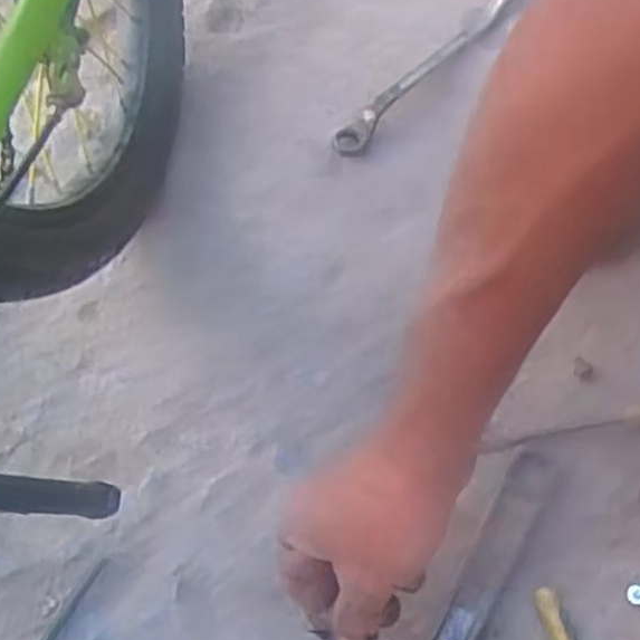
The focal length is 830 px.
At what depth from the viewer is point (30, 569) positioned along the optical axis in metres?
0.54

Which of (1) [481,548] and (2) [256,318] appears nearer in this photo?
(1) [481,548]

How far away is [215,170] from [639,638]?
0.44 metres

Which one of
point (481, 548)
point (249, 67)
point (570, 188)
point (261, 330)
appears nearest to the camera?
point (570, 188)

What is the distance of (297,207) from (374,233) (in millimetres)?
64

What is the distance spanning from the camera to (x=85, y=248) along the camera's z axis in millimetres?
525

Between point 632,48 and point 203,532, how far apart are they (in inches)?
15.43

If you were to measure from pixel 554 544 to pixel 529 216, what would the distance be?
10.94 inches

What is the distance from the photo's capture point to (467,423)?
36.8 cm

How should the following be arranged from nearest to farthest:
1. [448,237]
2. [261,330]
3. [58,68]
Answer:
[448,237] → [58,68] → [261,330]

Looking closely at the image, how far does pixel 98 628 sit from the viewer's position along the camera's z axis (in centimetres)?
51.6

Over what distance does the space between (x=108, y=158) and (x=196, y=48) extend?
0.17 m

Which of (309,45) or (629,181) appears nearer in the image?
(629,181)

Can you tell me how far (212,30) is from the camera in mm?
713

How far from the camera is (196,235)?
633mm

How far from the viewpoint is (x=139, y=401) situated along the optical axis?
579 millimetres

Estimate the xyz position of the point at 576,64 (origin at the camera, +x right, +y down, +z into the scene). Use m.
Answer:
(0.084, -0.084, 0.259)

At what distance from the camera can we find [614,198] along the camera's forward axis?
301mm

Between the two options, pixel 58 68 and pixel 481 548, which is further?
pixel 481 548

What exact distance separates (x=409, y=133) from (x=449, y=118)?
35 mm

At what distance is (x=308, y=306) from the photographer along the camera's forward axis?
1.935 feet

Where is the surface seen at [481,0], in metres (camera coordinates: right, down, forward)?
(0.144, -0.286, 0.711)

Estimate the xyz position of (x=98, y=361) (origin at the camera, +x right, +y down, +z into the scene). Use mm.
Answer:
(-148, 27, 594)
